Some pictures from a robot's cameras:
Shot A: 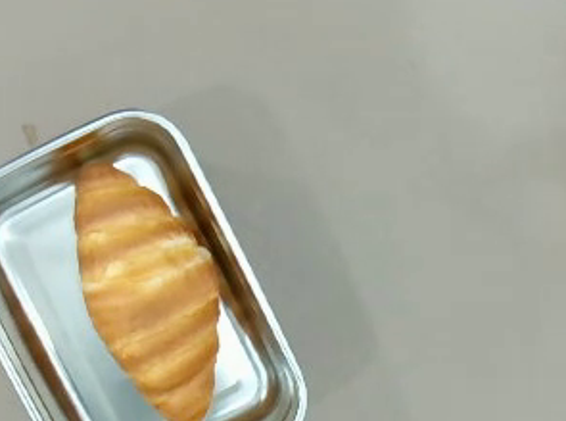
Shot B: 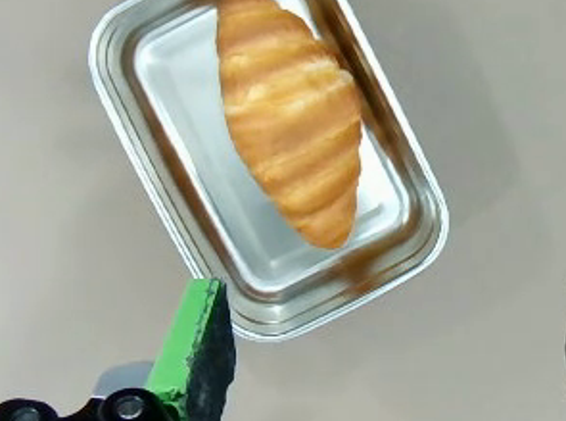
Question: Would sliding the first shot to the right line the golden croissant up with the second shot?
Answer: yes

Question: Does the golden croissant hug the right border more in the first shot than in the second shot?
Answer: no

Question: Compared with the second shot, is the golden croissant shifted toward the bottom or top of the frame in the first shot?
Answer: bottom

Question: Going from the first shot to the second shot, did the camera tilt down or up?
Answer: down

